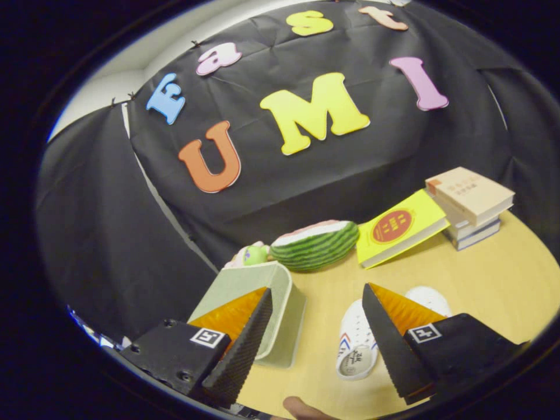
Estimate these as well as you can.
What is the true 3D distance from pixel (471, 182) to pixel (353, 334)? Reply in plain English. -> A string stretched from pixel (471, 182) to pixel (353, 334) would measure 60.8 cm.
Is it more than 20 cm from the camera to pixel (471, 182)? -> yes
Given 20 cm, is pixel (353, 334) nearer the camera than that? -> no
